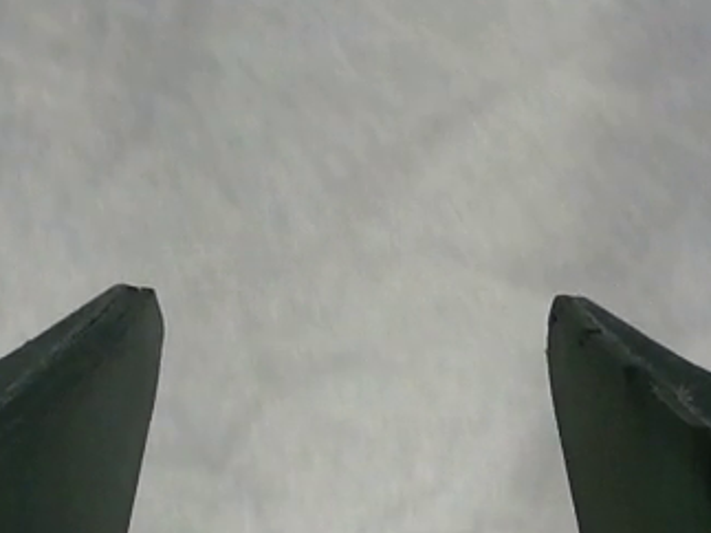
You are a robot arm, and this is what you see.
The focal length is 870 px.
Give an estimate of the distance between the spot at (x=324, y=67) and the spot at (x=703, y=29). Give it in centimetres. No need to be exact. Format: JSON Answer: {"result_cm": 18}
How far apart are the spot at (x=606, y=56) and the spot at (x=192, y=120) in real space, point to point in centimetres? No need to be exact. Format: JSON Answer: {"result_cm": 17}
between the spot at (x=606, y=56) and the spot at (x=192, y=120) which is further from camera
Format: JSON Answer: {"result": "spot at (x=606, y=56)"}
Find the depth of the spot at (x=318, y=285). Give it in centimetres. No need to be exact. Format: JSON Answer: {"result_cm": 31}
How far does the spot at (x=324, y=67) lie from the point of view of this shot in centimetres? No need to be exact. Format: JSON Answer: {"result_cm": 28}
